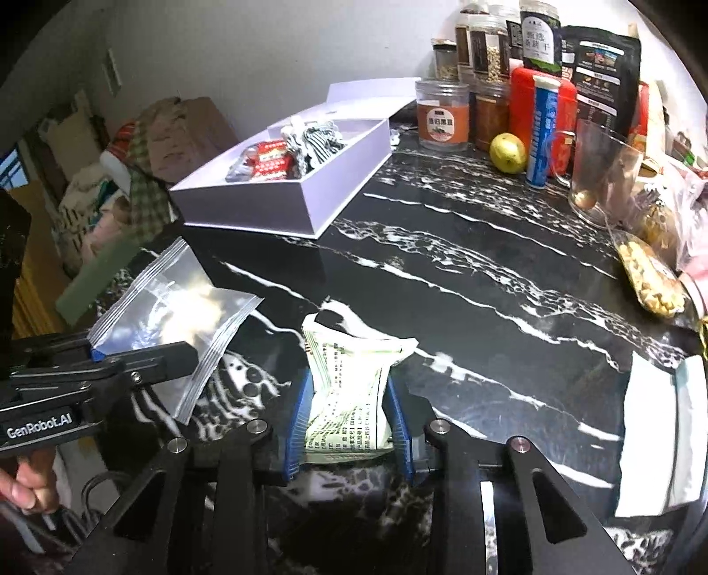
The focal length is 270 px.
**Question:** From the camera, how far is the point at <221, 381>? Answer in a sentence.
**Answer:** Relative to the camera, the point at <221, 381> sits at a depth of 15.9 cm.

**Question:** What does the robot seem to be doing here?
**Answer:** Picking up a small printed packet

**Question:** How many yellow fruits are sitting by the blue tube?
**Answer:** There is one yellow fruit by the blue tube.

**Question:** Is the black marble table @ <465, 283> in front of the point at <172, 223>, as seen from the camera? Yes or no?
**Answer:** Yes

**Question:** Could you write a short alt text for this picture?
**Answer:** A black robot gripper closes around a pale printed packet on a black marble-patterned table, with an open lilac box and jars behind it.

